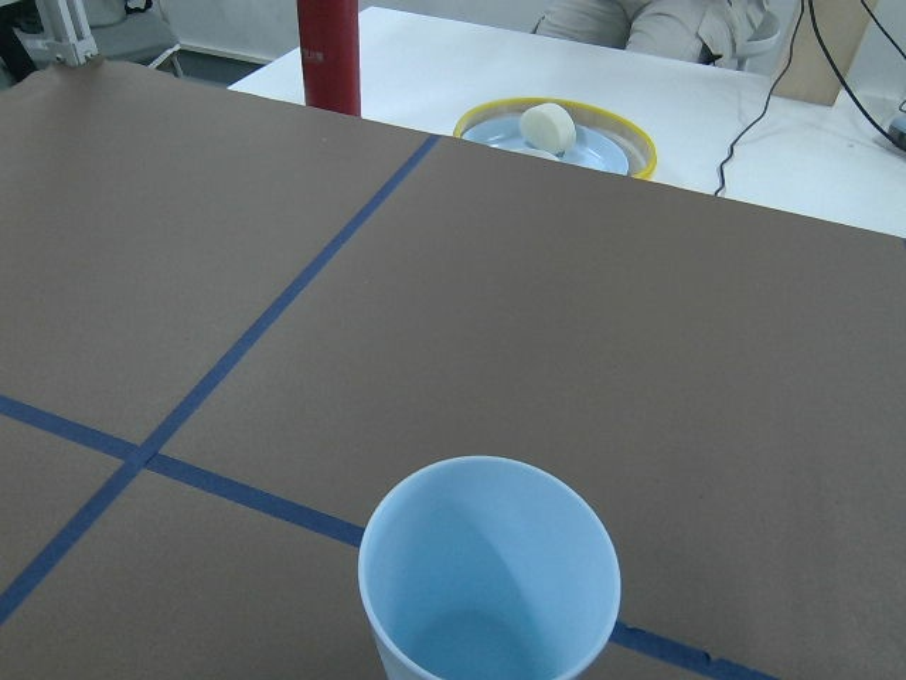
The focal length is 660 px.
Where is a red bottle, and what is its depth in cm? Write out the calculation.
Position in the image: (329, 21)
Opposite edges: (302, 58), (358, 57)
Size in the image = sqrt((358 - 302)^2 + (58 - 57)^2) = 56 px
Actual size ≈ 6.1 cm
Distance from the camera = focal length * actual size / size in the image = 660 * 6.1 / 56 = 71.9 cm
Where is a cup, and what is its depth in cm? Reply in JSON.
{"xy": [489, 570], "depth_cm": 24.9}
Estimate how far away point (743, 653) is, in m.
0.264
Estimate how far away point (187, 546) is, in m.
0.286
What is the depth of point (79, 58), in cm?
65.8
